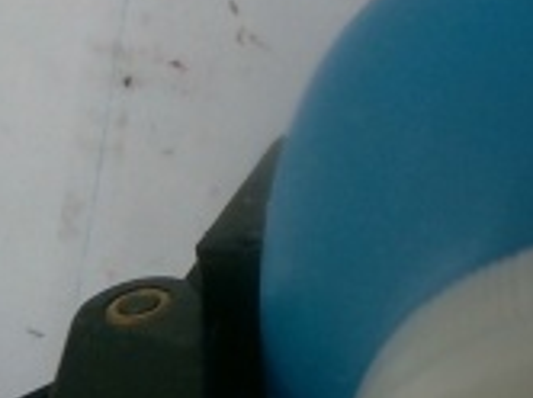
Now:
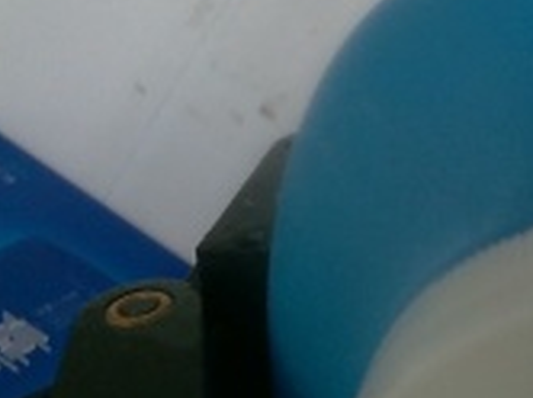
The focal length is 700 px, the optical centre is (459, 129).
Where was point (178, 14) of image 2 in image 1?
[43, 229]
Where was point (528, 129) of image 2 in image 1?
moved
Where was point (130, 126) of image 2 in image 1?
[42, 380]
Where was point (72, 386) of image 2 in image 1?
on the gripper
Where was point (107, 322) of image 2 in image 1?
on the gripper
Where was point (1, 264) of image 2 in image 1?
out of view
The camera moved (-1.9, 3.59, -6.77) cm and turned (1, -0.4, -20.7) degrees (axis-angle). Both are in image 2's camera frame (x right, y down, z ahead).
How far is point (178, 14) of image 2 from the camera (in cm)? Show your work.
In image 1: (43, 229)
Lens distortion: small
With the camera's turn undone = (43, 229) rotated by (-1, 0.4, 20.7) degrees = (39, 88)
Disparity in x = 39 - 178 = -139 px
Pixels from centre = 39 - 459 = -420 px
Depth = (focal length * move right - pixels from centre * move ahead) / disparity = (700 * (-1.9) - (-420) * (-6.77)) / (-139) = (-1330 - 2843.4) / (-139) = -4173.4 / (-139) = 30.0 cm
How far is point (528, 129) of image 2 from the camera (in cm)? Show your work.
In image 1: it moved, so can't triangulate
Depth by eye ~ 8.1 cm
